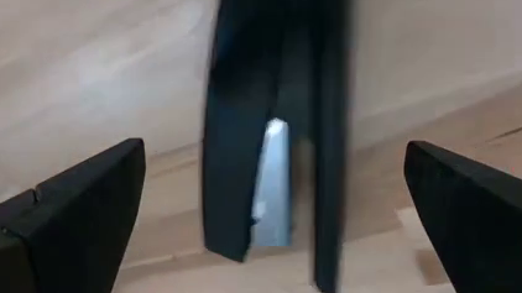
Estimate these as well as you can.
How far is it, along the gripper's heading, from the fingertips to the black stapler at [277, 85]? Use centimetres. Answer: 1.8cm
Lining up with the black stapler at [277, 85] — what's the left/right and up/down move for the gripper? Use centimetres. Answer: right: 0.1cm, up: 1.7cm
